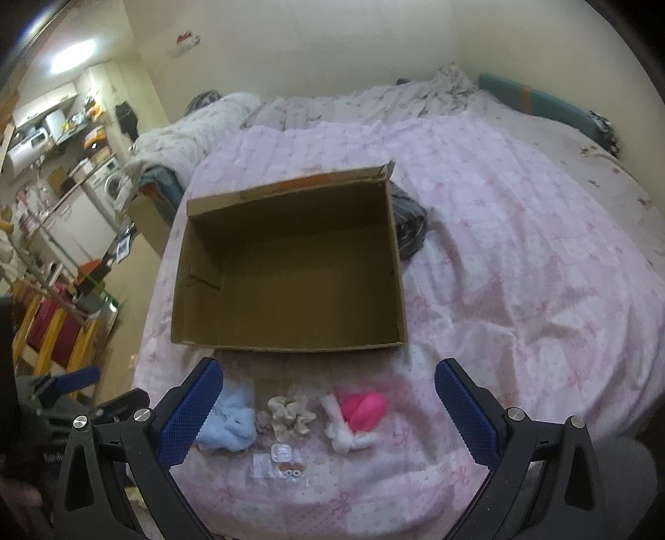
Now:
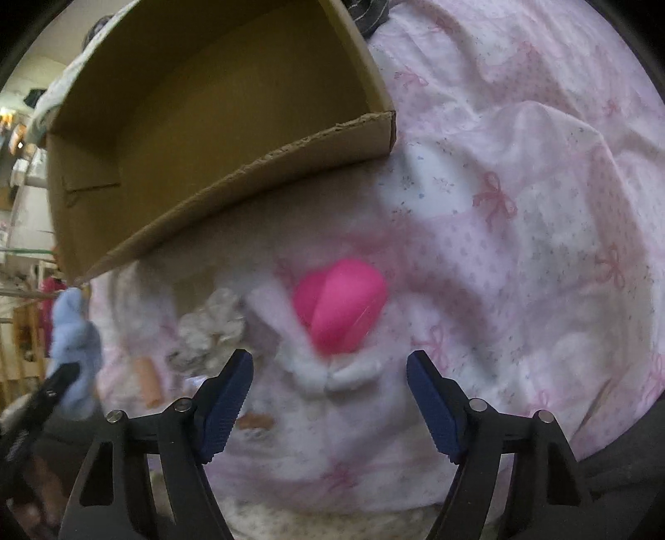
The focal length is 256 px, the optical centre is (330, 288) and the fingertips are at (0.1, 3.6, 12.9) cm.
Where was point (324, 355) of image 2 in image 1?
[353, 431]
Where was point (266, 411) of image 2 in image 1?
[303, 462]
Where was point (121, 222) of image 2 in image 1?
[214, 317]
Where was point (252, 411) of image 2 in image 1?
[294, 461]
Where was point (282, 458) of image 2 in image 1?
[306, 489]
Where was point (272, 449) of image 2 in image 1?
[301, 483]
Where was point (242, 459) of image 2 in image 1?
[276, 489]
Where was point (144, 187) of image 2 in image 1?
[242, 306]
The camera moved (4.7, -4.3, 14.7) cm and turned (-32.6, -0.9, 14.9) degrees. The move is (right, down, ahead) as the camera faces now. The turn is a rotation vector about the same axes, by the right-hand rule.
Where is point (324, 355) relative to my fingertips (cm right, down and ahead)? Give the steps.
In image 1: (353, 431)
Lens distortion: too large to triangulate
Estimated depth ≈ 11.8 cm
Right of the camera = (x − centre x) × depth ÷ focal length = (324 − 330) × 11.8 ÷ 256 = -0.3 cm
Down from the camera = (y − centre y) × depth ÷ focal length = (355 − 288) × 11.8 ÷ 256 = 3.1 cm
From the fingertips = (right, down, depth) − fingertips = (-0.3, 3.1, 11.8) − (0.1, 3.6, 12.9) = (-0.4, -0.5, -1.1) cm
Between the fingers? yes
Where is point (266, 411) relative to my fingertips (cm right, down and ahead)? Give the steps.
In image 1: (303, 462)
Lens distortion: too large to triangulate
Estimated depth ≈ 14.8 cm
Right of the camera ≈ -4.1 cm
Down from the camera ≈ 8.0 cm
From the fingertips = (right, down, depth) − fingertips = (-4.1, 8.0, 14.8) − (0.1, 3.6, 12.9) = (-4.2, 4.4, 1.9) cm
Between the fingers? no
